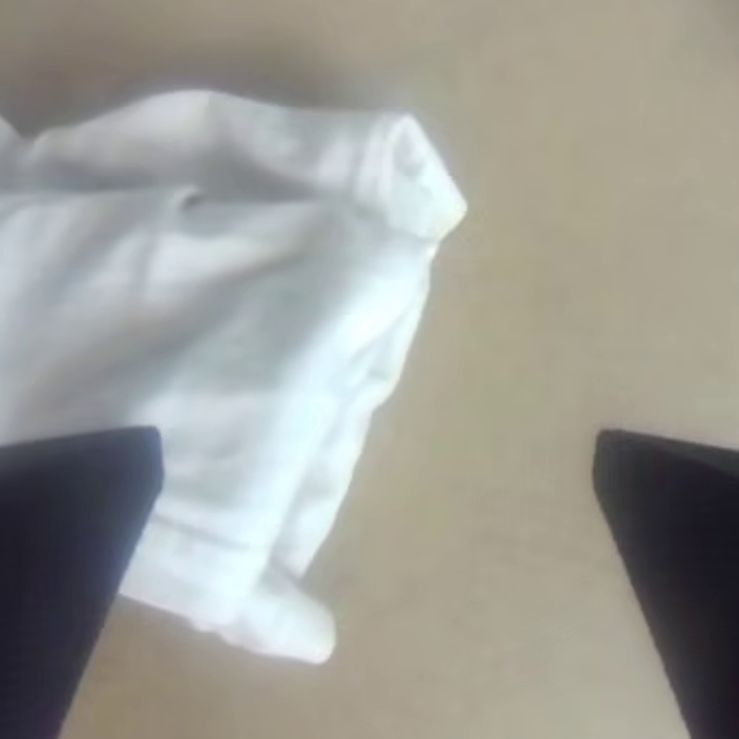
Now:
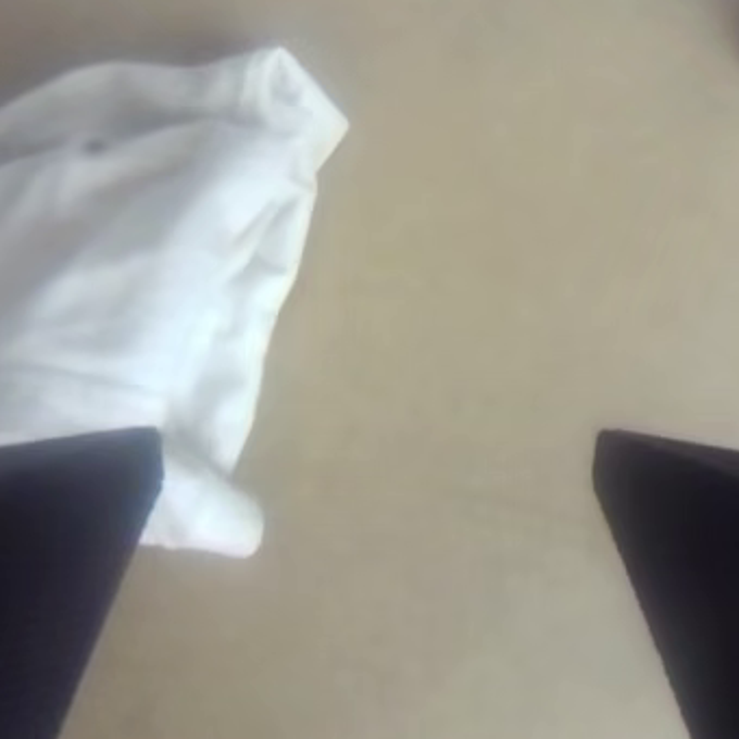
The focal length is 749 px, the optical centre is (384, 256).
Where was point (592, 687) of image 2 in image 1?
[626, 723]
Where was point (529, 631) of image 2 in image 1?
[568, 670]
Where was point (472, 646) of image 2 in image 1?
[512, 684]
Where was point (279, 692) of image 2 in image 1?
[319, 724]
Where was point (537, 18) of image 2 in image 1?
[587, 43]
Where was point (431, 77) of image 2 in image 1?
[477, 102]
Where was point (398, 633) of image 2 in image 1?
[440, 670]
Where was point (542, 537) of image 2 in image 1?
[584, 580]
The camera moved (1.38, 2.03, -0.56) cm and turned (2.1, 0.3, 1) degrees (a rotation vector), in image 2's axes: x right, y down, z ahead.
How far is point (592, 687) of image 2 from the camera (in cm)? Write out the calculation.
Match in image 1: (626, 723)
Lens distortion: too large to triangulate
Estimated depth ≈ 18.1 cm
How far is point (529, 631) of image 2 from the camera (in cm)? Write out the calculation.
Match in image 1: (568, 670)
Lens distortion: too large to triangulate
Estimated depth ≈ 19.2 cm
